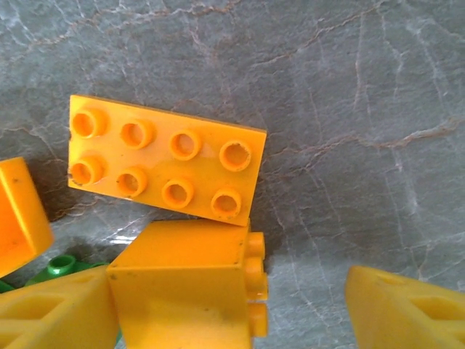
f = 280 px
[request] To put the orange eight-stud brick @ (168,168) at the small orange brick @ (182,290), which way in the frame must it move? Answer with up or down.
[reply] down
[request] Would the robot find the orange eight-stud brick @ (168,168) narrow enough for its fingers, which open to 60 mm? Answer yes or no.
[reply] yes
